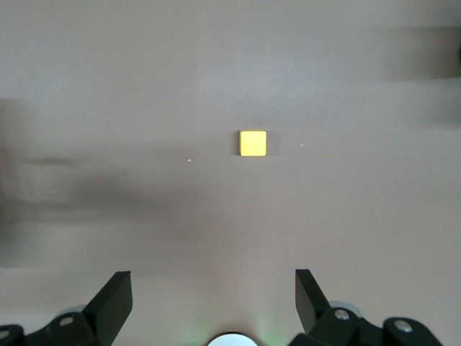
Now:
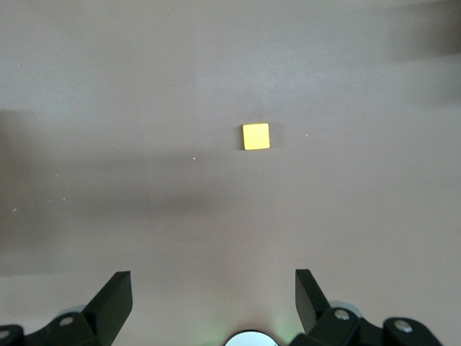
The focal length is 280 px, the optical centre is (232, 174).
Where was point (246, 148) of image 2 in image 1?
[242, 153]
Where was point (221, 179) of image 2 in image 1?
[215, 182]
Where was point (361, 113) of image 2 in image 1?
[355, 127]
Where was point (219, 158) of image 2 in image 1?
[214, 162]
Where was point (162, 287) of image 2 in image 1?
[148, 286]
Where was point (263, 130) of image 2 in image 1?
[261, 137]
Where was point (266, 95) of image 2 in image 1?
[265, 103]
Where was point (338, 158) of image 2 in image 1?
[331, 169]
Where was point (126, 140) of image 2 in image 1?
[121, 137]
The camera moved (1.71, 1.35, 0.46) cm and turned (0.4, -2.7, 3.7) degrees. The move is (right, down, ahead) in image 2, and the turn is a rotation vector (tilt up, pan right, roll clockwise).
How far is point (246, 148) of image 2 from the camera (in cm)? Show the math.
In image 1: (242, 153)
Lens distortion: small
Without the rotation = (242, 153) rotated by (-0.4, 2.7, -3.7) degrees = (254, 154)
Disparity in x = 254 − 246 = 8 px, too small to triangulate
Depth by eye ≈ 56.3 cm
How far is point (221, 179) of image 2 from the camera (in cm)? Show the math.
In image 1: (215, 182)
Lens distortion: small
Without the rotation = (215, 182) rotated by (-0.4, 2.7, -3.7) degrees = (229, 185)
Disparity in x = 229 − 221 = 8 px, too small to triangulate
Depth by eye ≈ 62.3 cm
